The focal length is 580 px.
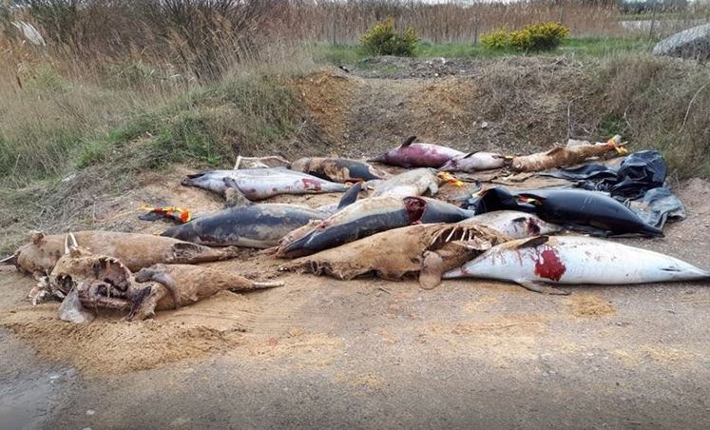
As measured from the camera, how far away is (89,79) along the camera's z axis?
35.1ft

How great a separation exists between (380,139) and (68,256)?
6127mm

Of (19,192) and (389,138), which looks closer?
(19,192)

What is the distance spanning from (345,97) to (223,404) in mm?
7883

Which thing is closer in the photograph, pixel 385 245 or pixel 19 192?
pixel 385 245

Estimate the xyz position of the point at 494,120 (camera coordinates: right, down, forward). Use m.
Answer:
(2.41, -1.63, 9.95)

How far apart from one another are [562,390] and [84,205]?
5763mm

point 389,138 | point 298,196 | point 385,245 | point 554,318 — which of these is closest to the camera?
point 554,318

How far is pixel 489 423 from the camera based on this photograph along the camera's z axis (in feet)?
10.2

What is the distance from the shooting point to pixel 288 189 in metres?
7.27

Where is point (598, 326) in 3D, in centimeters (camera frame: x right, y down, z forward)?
(169, 77, 400)

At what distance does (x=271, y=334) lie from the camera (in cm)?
404

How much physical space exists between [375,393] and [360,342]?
1.81ft

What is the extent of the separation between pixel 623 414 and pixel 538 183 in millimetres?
4832

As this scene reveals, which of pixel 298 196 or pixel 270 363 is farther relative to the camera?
pixel 298 196

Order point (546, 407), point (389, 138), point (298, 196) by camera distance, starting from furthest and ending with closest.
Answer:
1. point (389, 138)
2. point (298, 196)
3. point (546, 407)

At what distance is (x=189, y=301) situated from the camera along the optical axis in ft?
14.5

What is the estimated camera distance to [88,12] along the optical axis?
1243 centimetres

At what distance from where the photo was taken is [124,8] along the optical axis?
11906mm

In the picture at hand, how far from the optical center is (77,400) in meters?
3.47

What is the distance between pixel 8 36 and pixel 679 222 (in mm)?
12370

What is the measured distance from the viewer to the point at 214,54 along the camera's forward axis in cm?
1062

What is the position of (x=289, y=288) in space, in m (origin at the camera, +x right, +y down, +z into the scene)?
(-0.54, 0.61, 4.73)
